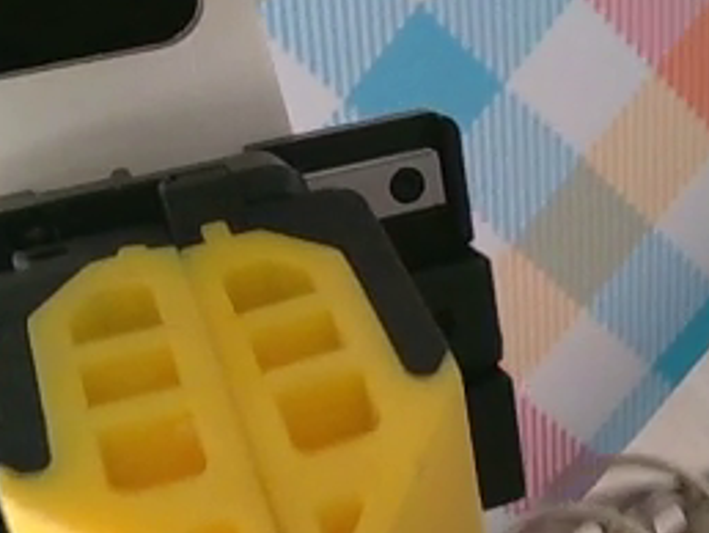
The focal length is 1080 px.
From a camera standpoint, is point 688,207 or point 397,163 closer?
point 397,163

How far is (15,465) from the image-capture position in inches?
4.26

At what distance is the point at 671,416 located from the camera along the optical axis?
82.3cm

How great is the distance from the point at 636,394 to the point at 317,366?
839mm

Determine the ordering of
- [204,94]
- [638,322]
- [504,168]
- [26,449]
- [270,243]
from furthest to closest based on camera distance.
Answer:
1. [638,322]
2. [504,168]
3. [204,94]
4. [270,243]
5. [26,449]

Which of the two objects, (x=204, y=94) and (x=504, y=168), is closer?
(x=204, y=94)

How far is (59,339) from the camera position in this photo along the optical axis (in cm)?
12.4

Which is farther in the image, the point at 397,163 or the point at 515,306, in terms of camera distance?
the point at 515,306

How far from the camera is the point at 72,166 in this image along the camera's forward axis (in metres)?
0.161

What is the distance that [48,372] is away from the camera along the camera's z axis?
4.70 inches

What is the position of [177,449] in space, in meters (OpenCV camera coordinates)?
(-0.018, 0.019, 0.112)

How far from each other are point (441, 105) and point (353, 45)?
79 mm

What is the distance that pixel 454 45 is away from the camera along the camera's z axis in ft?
2.648

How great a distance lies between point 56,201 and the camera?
0.152 meters

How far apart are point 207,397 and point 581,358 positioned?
806 mm

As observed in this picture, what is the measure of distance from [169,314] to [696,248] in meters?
0.827

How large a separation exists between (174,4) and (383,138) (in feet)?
0.138

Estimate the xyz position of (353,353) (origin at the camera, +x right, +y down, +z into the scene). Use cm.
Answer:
(0.0, 1.0, 11.9)

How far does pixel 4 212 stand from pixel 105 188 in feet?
0.046

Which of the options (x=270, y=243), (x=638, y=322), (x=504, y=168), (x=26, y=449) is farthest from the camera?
(x=638, y=322)

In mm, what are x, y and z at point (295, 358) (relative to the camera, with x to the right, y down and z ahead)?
(-7, 11, 123)

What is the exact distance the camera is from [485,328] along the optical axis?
0.586ft

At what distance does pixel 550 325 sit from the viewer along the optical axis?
2.880 ft
